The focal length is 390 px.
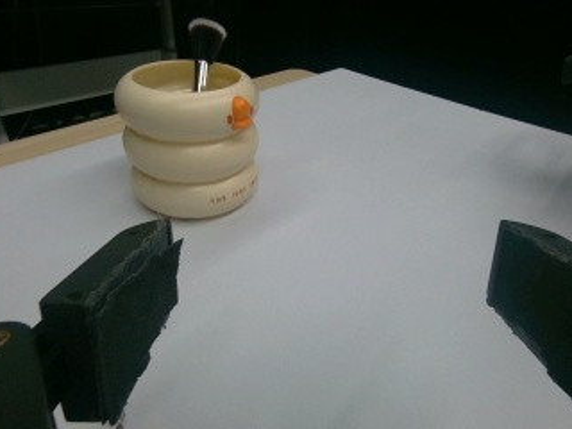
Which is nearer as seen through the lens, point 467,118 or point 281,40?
point 467,118

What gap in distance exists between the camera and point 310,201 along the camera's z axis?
34.0 centimetres

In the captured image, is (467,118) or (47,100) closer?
(467,118)

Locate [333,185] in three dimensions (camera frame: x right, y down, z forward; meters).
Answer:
(0.045, -0.028, 0.363)

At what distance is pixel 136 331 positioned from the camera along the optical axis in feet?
0.253

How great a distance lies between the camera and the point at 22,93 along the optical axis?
1524mm

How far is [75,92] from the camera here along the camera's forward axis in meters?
1.635

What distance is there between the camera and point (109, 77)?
66.23 inches

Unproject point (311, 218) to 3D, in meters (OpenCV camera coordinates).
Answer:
(0.022, 0.004, 0.318)

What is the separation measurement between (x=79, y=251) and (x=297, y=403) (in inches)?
7.10

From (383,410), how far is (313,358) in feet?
0.145

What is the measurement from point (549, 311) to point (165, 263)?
0.084 m

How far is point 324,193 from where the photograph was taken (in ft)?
1.151

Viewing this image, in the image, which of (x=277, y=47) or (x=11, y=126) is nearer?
(x=277, y=47)

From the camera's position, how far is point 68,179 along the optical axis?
1.117 feet

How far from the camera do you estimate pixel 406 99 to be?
0.574m

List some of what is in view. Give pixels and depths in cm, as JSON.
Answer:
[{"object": "brush", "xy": [206, 42], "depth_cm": 30.0}]

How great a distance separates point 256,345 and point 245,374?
0.060 feet
